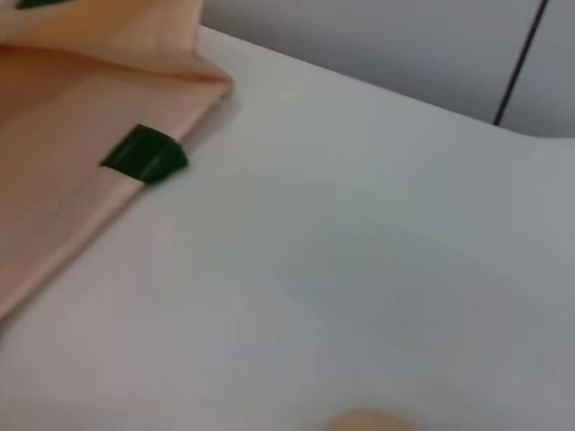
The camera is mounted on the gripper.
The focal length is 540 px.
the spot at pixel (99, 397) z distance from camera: 0.246 m
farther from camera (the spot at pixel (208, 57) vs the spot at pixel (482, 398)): The spot at pixel (208, 57)
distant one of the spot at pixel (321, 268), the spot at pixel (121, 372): The spot at pixel (321, 268)
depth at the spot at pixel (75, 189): 0.326 m
